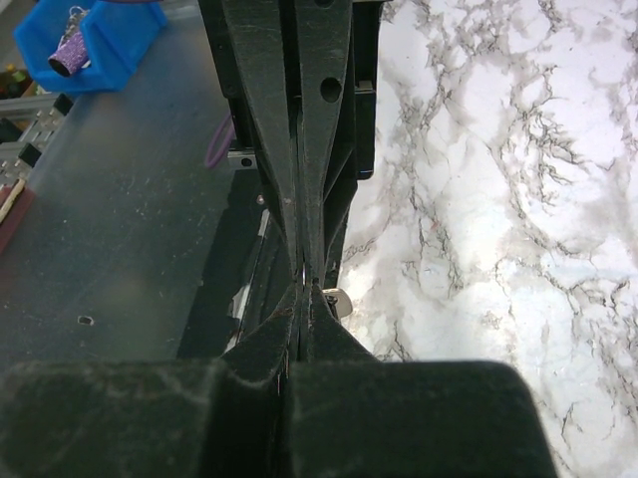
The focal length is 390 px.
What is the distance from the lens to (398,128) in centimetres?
46.9

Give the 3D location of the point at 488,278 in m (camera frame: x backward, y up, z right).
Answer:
(-0.351, -0.033, 0.151)

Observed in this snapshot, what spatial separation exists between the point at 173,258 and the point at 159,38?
50.8 centimetres

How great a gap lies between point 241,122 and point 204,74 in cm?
50.2

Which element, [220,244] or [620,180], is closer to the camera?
[620,180]

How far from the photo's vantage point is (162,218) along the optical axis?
1.622 feet

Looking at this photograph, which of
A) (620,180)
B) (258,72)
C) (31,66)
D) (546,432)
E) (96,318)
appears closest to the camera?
(258,72)

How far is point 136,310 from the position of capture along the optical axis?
0.435 m

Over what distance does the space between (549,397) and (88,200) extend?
594mm

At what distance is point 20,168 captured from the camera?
62.0 cm

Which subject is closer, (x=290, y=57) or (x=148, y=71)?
(x=290, y=57)

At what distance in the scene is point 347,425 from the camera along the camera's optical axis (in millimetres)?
31

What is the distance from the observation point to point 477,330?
0.332 meters

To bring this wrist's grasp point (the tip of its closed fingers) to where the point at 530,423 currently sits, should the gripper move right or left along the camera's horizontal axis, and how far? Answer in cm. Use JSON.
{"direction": "right", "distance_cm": 2.3}

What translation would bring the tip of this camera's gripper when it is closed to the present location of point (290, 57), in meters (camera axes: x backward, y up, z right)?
(-0.005, 0.092, -0.006)

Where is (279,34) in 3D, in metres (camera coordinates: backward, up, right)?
(-0.147, 0.078, -0.016)

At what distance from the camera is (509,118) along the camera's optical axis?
1.421 ft

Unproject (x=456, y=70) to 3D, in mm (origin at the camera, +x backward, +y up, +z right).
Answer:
(-493, 217, 170)

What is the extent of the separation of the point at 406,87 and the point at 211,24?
39.0cm

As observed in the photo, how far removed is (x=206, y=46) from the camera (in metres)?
0.675

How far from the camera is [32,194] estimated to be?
0.588m

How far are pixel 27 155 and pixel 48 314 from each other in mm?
312

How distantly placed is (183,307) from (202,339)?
0.047m

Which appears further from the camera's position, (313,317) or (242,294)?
(242,294)

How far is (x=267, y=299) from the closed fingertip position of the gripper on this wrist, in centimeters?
25.8

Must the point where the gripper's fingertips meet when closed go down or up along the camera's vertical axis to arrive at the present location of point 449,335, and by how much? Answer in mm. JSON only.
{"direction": "down", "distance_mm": 61}

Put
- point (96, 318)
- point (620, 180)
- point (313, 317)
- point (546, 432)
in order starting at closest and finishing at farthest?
point (313, 317) < point (546, 432) < point (620, 180) < point (96, 318)
